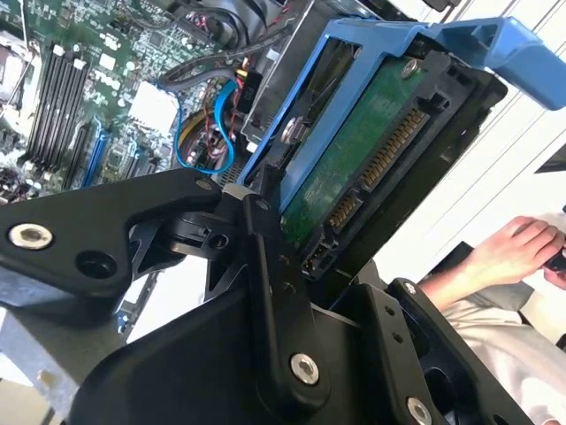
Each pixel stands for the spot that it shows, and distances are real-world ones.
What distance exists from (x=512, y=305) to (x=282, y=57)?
3.355 ft

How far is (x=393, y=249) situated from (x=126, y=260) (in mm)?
477

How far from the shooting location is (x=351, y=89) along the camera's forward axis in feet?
0.401

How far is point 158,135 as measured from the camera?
1.312 feet

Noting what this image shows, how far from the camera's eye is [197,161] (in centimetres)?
39.1

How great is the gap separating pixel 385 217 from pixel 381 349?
3.8 centimetres

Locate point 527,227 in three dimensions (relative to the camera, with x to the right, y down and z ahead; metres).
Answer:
(0.411, 0.028, 0.580)

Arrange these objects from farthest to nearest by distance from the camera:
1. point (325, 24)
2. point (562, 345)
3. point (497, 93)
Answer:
point (562, 345) → point (325, 24) → point (497, 93)

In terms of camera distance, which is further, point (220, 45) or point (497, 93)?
point (220, 45)

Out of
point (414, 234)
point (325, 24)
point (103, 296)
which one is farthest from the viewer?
point (414, 234)

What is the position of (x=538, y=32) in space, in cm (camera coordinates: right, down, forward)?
(26.3, -18.3, 35.6)

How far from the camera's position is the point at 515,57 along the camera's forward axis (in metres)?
0.079

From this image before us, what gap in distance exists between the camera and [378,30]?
0.395ft

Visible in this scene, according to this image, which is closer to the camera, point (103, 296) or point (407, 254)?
point (103, 296)

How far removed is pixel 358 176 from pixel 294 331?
0.052m

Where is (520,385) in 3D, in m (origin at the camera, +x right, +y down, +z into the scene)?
(0.514, 0.376, 0.746)

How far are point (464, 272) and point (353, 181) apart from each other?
61.1 centimetres

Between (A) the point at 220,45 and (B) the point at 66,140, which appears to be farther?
(B) the point at 66,140

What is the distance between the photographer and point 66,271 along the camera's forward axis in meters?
0.063

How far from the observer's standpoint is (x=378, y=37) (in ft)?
0.391

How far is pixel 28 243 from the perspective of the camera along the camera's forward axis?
6.3 centimetres

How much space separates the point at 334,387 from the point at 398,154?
6.2 centimetres

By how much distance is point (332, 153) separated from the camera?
12.2 centimetres
